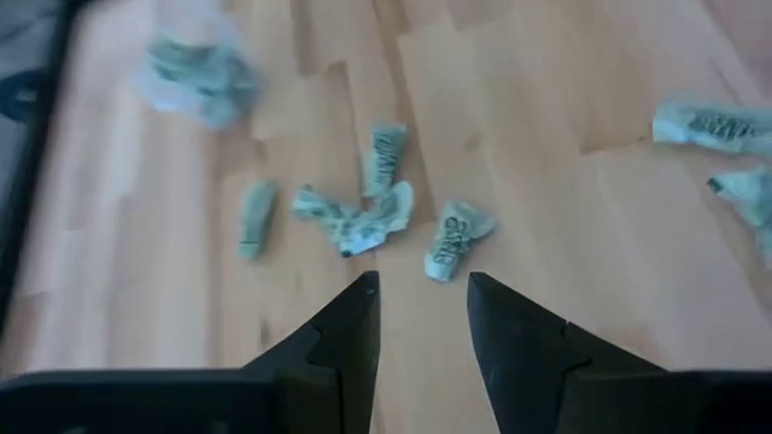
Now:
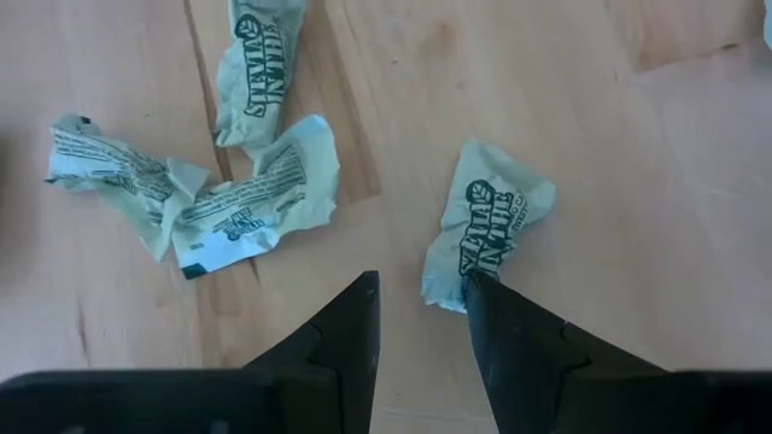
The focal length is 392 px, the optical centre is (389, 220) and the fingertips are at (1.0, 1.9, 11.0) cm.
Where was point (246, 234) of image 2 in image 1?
[370, 235]
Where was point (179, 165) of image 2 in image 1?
[344, 205]
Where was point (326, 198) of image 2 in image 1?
[405, 217]
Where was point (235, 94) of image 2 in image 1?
[371, 173]
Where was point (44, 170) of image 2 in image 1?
[291, 206]
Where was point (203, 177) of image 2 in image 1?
[354, 210]
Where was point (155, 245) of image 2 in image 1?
[331, 239]
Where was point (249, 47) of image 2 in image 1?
[379, 152]
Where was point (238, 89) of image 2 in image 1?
[373, 171]
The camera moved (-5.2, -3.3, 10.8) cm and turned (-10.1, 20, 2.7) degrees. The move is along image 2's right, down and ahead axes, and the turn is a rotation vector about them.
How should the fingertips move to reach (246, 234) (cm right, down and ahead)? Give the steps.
In image 1: (370, 235)
Lens distortion: small
With the camera's turn undone = (370, 235) rotated by (10.1, -20, -2.7) degrees = (222, 168)
Shift in y = 168 - 234 = -66 px
Pixels from centre = 168 - 220 = -52 px
Depth = (focal length * move down - pixels from centre * move ahead) / shift = (392 * (-3.3) - (-52) * 10.8) / (-66) = (-1293.6 - (-561.6)) / (-66) = -732 / (-66) = 11.1 cm
Right of the camera = (x - centre x) * depth / focal length = (246 - 389) * 11.1 / 392 = -4.0 cm
Down from the camera = (y - centre y) * depth / focal length = (234 - 220) * 11.1 / 392 = 0.4 cm
Offset = (right, down, depth) - fingertips = (-4.0, 0.4, 11.1) - (1.0, 1.9, 11.0) = (-5.0, -1.5, 0.1) cm
Between the fingers? no
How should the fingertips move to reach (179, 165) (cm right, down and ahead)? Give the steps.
In image 1: (344, 205)
Lens distortion: small
With the camera's turn undone = (344, 205) rotated by (10.1, -20, -2.7) degrees = (187, 134)
Shift in y = 134 - 165 = -31 px
Pixels from centre = 134 - 220 = -86 px
Depth = (focal length * move down - pixels from centre * move ahead) / shift = (392 * (-3.3) - (-86) * 10.8) / (-31) = (-1293.6 - (-928.8)) / (-31) = -364.8 / (-31) = 11.8 cm
Right of the camera = (x - centre x) * depth / focal length = (179 - 389) * 11.8 / 392 = -6.3 cm
Down from the camera = (y - centre y) * depth / focal length = (165 - 220) * 11.8 / 392 = -1.7 cm
Offset = (right, down, depth) - fingertips = (-6.3, -1.7, 11.8) - (1.0, 1.9, 11.0) = (-7.3, -3.6, 0.8) cm
Between the fingers? no
